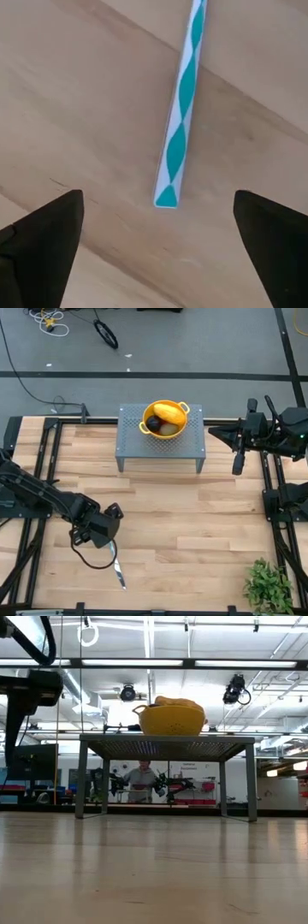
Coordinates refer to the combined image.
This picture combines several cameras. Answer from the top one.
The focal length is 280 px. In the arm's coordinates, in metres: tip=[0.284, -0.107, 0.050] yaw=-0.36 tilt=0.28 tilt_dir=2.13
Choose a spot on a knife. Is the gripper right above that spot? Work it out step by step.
Knife: at (182, 111)
Going straight down, the gripper lands at: (173, 175)
Gap right in the image ≈ 0.004 m
Gap up in the image ≈ 0.035 m
Image right, in the arm's axes = (cos(yaw), sin(yaw)) = (cos(-0.36), sin(-0.36)) = (0.936, -0.352)
Image up, in the arm's axes = (-sin(yaw), cos(yaw)) = (0.352, 0.936)
Move = gap right × image right + gap up × image up = 0.004 × (0.936, -0.352) + 0.035 × (0.352, 0.936) = (0.016, 0.031) m
Target = tip + move = (0.284, -0.107) + (0.016, 0.031) = (0.300, -0.076) m
Distance to move = √(0.016² + 0.031²) = 0.035 m
Lined up (within 0.02 m)? 0.035 ≥ 0.02, so no
